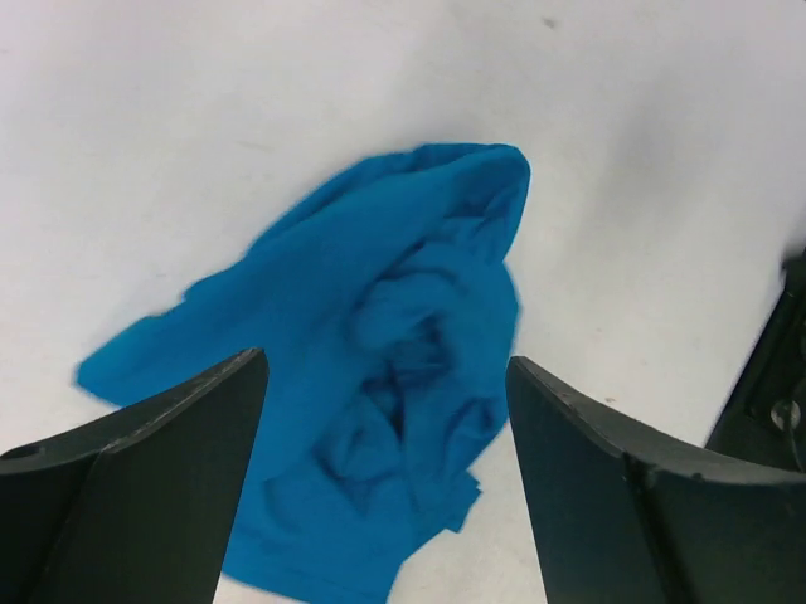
Left or right: which way must the jaws travel to line up with the blue cloth at pixel 375,298?
A: left B: right
Answer:
A
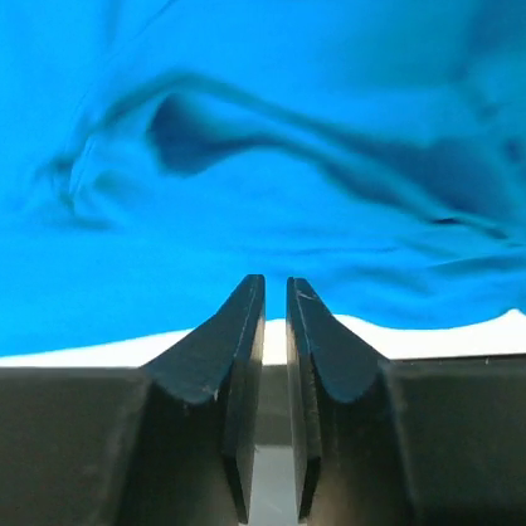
Left or right: which way must the jaws travel to line up with the blue cloth at pixel 142,116?
A: left B: right
Answer:
A
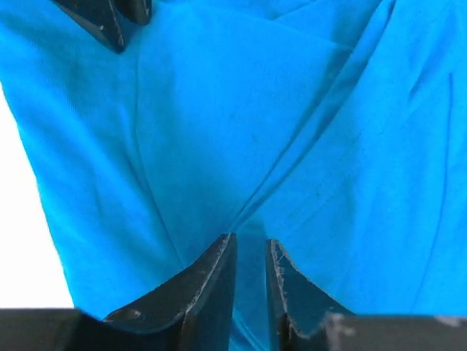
Left or right: which way must the jaws travel to line up with the blue cloth at pixel 365,116?
A: left B: right
Answer:
B
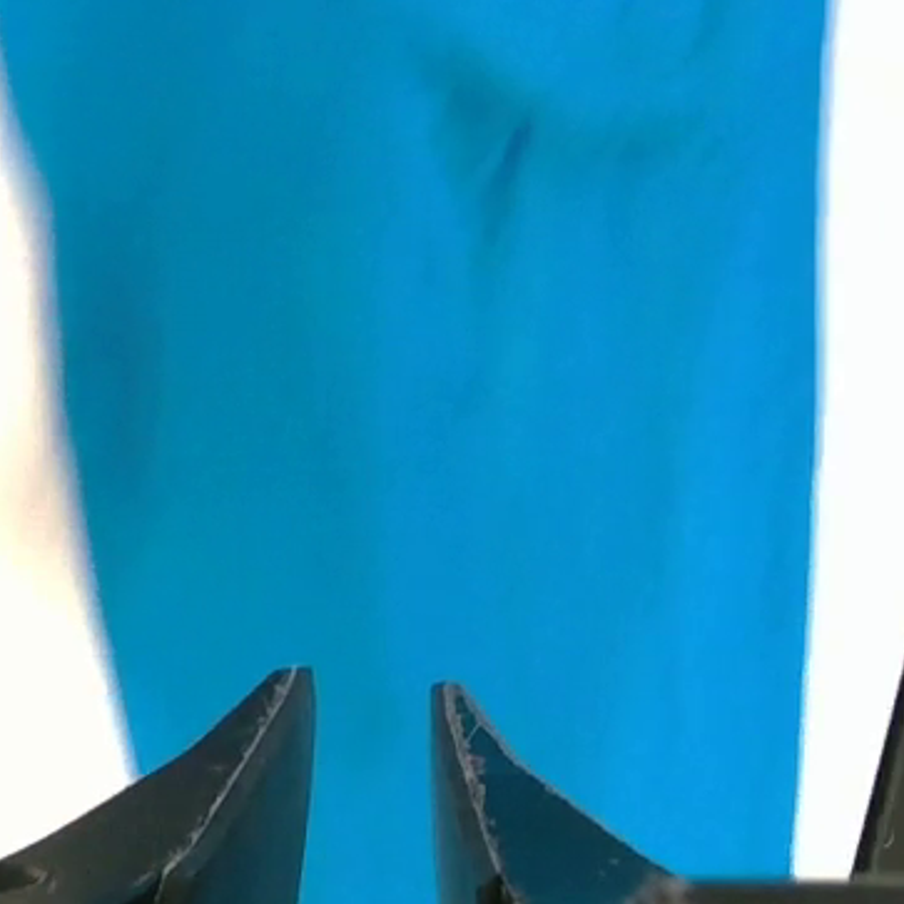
Left or right: which way must the jaws travel to line up with the blue cloth at pixel 432,282?
A: right B: left
Answer:
A
